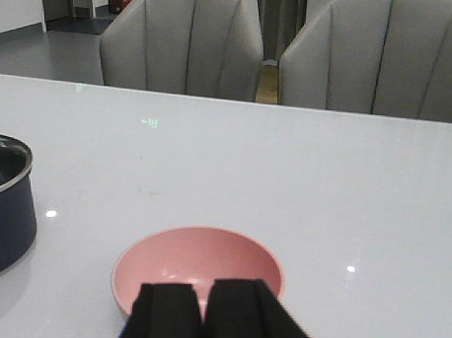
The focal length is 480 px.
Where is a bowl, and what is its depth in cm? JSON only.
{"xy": [187, 255], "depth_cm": 43.9}
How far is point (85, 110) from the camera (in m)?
0.885
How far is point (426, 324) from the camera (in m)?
0.415
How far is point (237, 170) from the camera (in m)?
0.674
